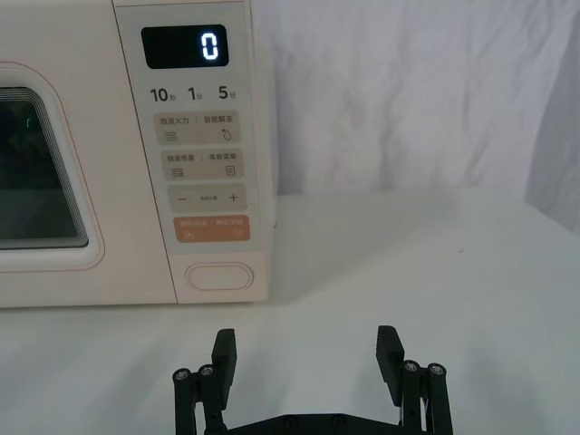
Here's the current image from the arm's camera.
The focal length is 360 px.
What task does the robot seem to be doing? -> It may be getting ready to operate the microwave, though no action is clearly under way yet.
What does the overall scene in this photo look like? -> A light-colored microwave with a digital display and a column of buttons stands on a white surface at the left. A pale, wrinkled curtain or sheet hangs behind it. Two black gripper fingers reach in from the bottom of the view.
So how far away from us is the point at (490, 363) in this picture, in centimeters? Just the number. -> 26.4
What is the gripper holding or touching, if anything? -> Nothing; it is open and empty.
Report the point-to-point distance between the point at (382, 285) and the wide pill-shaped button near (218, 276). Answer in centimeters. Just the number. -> 16.0
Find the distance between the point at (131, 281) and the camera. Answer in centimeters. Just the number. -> 30.4
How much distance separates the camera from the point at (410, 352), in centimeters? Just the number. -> 27.7
